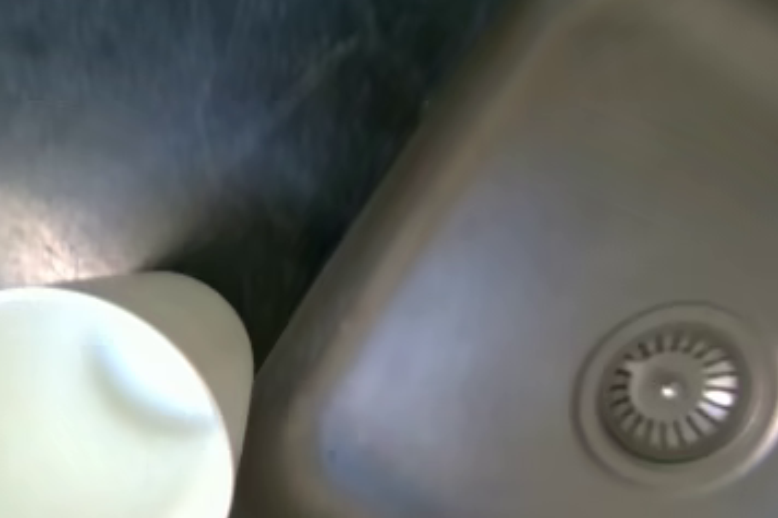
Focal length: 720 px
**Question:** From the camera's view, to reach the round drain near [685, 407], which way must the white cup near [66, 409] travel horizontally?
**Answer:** Right.

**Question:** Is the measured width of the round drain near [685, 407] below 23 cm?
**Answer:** Yes.

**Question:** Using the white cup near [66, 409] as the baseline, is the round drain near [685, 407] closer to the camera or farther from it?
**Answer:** Farther.

